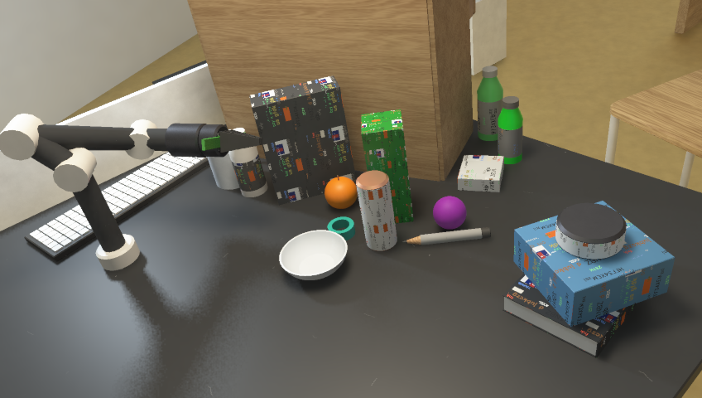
Ranking the box at (304, 138) and the can at (590, 230) by depth, the farther comes out as the box.
The camera sees the keyboard at (120, 201) at a depth of 46 inches.
By my estimate, pixel (692, 374) is 26 inches from the camera.
